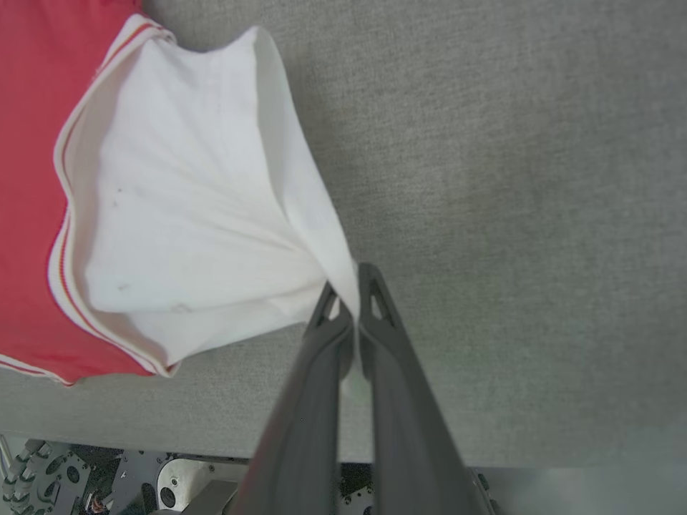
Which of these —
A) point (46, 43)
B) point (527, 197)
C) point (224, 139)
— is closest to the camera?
point (224, 139)

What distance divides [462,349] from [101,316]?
5.98 inches

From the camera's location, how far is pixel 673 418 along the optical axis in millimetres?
127

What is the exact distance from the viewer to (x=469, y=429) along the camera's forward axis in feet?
0.484

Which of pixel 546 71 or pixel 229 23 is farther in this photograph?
pixel 229 23

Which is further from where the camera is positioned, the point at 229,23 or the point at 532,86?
the point at 229,23

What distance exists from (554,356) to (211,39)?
0.192 meters

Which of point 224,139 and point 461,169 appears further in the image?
point 461,169

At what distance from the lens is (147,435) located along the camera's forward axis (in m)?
0.197

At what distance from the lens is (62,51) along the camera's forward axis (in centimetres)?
15.6

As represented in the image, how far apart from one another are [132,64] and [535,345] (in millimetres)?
191

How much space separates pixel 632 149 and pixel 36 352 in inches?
11.71

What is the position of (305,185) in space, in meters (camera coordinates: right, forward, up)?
(-0.011, 0.104, 0.022)

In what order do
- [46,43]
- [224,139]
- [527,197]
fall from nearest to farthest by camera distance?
[224,139], [527,197], [46,43]

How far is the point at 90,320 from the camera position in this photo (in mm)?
147

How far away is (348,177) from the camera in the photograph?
14.2 cm

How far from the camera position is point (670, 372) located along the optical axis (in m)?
0.125

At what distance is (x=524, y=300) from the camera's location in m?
0.134

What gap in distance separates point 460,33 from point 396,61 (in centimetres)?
2.5

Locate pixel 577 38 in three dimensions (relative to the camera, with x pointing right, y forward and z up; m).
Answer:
(0.082, 0.117, 0.077)

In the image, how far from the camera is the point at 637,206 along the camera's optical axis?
0.120 metres

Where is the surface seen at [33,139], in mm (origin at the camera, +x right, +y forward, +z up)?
(-154, 170, 59)

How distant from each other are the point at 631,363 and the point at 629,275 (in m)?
0.034
